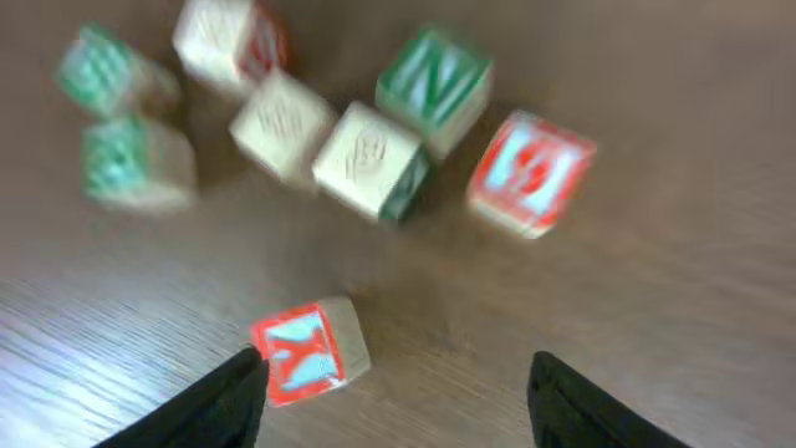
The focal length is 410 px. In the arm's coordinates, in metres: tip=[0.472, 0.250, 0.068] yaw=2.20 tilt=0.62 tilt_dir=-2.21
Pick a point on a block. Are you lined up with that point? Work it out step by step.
Block: pixel (537, 157)
Going straight down, the gripper lands at: (433, 334)
Offset right in the picture ≈ 0.041 m
Offset up in the picture ≈ 0.064 m
Picture right, in the arm's axes = (cos(yaw), sin(yaw)) = (cos(2.20), sin(2.20)) = (-0.589, 0.808)
Picture up, in the arm's axes = (-sin(yaw), cos(yaw)) = (-0.808, -0.589)
Move = offset right * picture right + offset up * picture up = 0.041 * (-0.589, 0.808) + 0.064 * (-0.808, -0.589) = (-0.076, -0.005) m
New position = tip + move = (0.472, 0.250) + (-0.076, -0.005) = (0.396, 0.245) m
Length of the move = sqrt((-0.076)^2 + (-0.005)^2) = 0.076 m
Lined up (within 0.02 m)? 0.076 >= 0.02, so no
